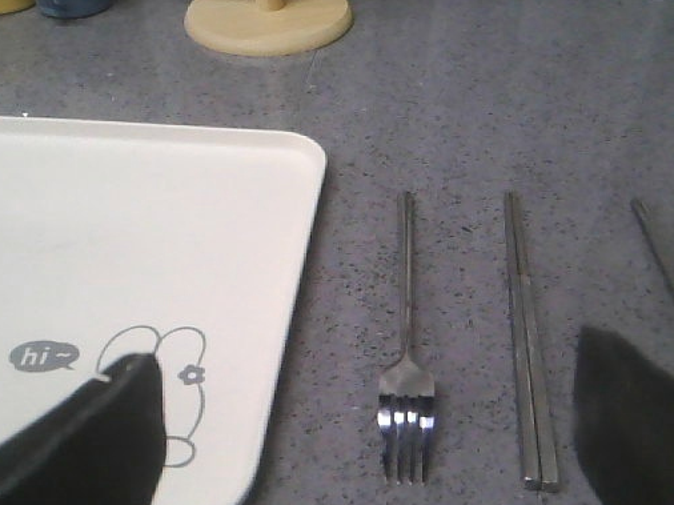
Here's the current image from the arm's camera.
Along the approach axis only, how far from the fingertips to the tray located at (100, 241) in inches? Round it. 9
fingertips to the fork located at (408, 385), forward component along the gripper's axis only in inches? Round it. 6
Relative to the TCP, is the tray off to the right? nope
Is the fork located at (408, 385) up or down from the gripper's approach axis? down
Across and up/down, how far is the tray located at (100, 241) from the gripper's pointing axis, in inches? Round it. left 6 and down 3
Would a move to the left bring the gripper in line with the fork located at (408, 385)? nope
